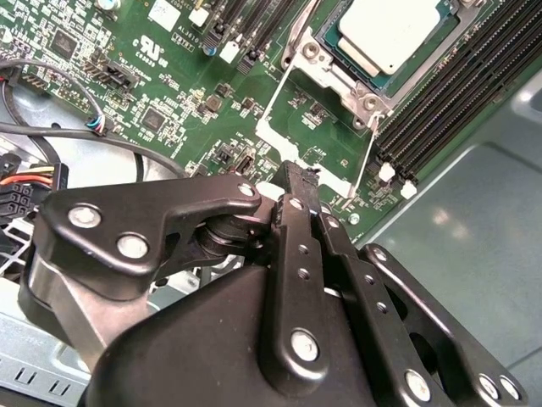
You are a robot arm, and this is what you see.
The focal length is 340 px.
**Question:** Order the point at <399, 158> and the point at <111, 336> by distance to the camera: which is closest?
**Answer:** the point at <111, 336>

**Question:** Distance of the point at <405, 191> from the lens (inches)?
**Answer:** 8.2 inches

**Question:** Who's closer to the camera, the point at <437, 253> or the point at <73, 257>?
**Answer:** the point at <73, 257>

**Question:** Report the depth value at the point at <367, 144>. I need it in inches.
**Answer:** 8.3 inches

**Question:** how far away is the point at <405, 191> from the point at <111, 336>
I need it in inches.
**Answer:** 7.5 inches

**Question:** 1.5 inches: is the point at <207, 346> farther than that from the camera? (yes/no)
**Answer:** yes

